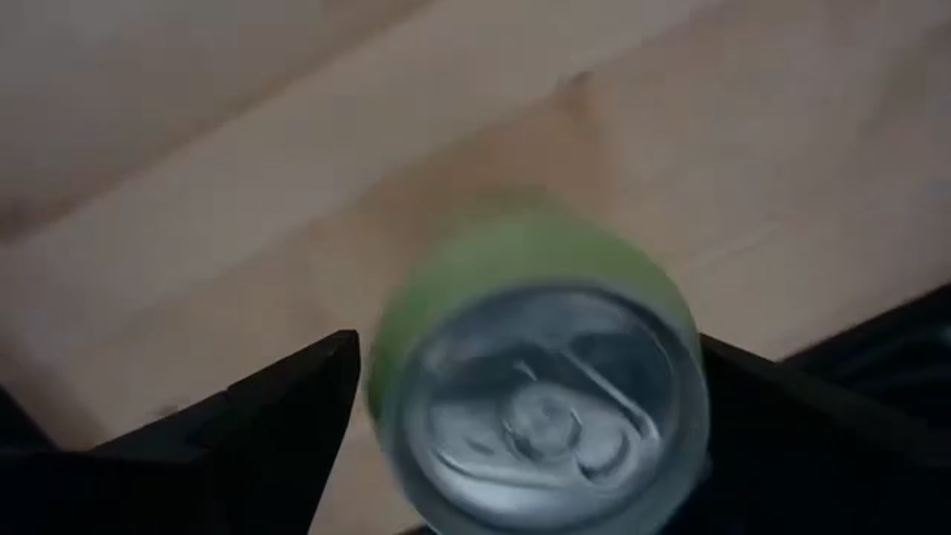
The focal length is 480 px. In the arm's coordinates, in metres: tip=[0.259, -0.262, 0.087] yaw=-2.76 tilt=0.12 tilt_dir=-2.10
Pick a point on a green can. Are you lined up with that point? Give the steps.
Green can: pixel (537, 388)
Spot straight below the gripper: (523, 355)
Gap right in the picture ≈ -0.002 m
Gap up in the picture ≈ 0.004 m
Picture right, in the arm's axes = (cos(yaw), sin(yaw)) = (cos(-2.76), sin(-2.76)) = (-0.928, -0.372)
Picture up, in the arm's axes = (-sin(yaw), cos(yaw)) = (0.372, -0.928)
Move = gap right × picture right + gap up × picture up = -0.002 × (-0.928, -0.372) + 0.004 × (0.372, -0.928) = (0.003, -0.003) m
Goal = tip + move = (0.259, -0.262) + (0.003, -0.003) = (0.262, -0.265) m
Length of the move = √(0.003² + (-0.003)²) = 0.004 m
Lined up (within 0.02 m)? 0.004 < 0.02, so yes
